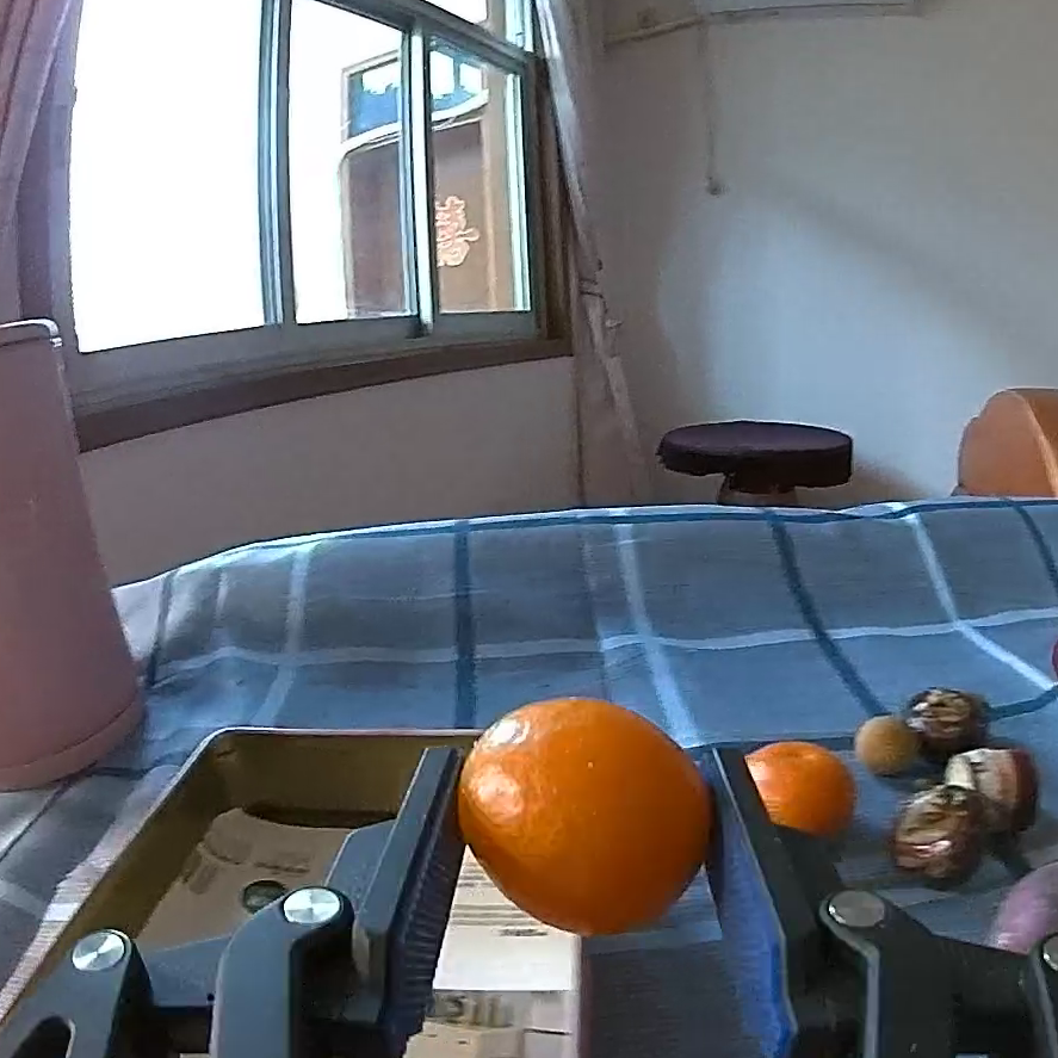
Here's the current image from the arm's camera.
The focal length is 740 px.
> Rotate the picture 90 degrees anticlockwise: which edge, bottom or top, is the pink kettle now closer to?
Bottom
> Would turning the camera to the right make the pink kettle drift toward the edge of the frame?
Yes
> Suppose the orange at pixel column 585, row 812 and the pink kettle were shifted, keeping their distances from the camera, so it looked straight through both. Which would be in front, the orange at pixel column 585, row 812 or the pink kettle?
The orange
